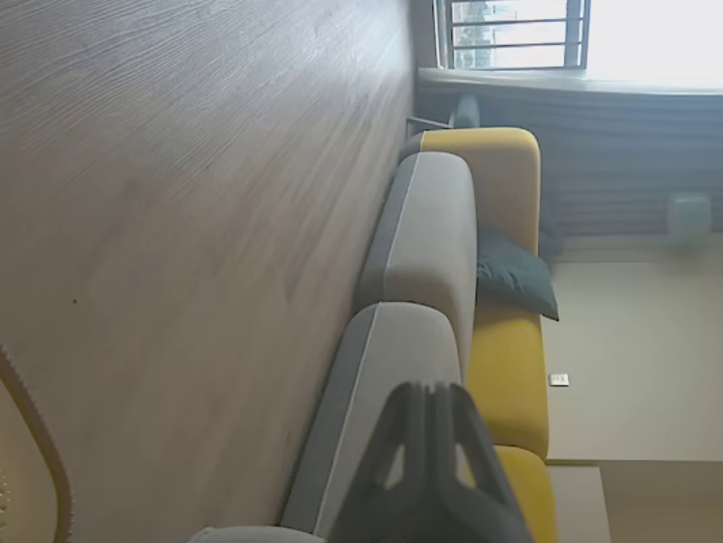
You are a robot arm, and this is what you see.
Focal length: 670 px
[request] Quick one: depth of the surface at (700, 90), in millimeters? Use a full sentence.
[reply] From where the picture was taken, the surface at (700, 90) is about 3355 millimeters away.
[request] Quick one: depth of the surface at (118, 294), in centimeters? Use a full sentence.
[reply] The surface at (118, 294) sits 90.0 centimeters from the camera.
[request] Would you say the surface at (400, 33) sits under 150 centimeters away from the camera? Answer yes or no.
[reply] no
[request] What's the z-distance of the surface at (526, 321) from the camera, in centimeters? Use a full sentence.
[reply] Looking through the camera, the surface at (526, 321) is about 263.5 centimeters away.
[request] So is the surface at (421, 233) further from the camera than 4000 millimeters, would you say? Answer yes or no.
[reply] no
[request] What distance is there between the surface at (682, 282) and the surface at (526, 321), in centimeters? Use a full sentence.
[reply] Measured point to point, the surface at (682, 282) and the surface at (526, 321) are 123.8 centimeters apart.
